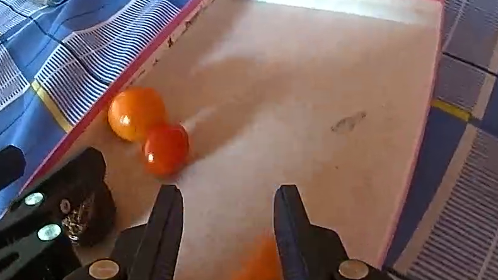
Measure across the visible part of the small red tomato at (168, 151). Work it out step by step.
Physical size ≈ 2.7 cm
Edge pixels: (142, 151), (188, 151)
Size in the image = 188 - 142 = 46 px
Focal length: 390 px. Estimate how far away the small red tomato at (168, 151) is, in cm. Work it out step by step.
Distance from the camera = focal length × physical size / size in the image = 390 × 2.7 / 46 = 22.9 cm
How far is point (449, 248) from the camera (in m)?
0.156
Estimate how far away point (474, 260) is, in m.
0.148
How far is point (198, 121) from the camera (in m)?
0.250
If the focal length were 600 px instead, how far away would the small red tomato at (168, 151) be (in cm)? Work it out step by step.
Distance from the camera = focal length × physical size / size in the image = 600 × 2.7 / 46 = 35.2 cm
